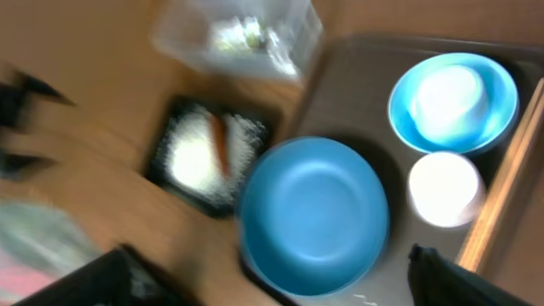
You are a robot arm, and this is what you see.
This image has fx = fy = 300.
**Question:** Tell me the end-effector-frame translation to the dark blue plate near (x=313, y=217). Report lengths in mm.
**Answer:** 69 mm to the right, 167 mm down, 276 mm forward

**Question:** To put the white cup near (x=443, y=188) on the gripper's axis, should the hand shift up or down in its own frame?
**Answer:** down

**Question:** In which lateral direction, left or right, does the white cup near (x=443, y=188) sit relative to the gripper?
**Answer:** right

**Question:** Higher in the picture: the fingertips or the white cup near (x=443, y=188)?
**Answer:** the white cup near (x=443, y=188)

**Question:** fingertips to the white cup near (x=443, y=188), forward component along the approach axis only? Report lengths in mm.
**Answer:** 167 mm

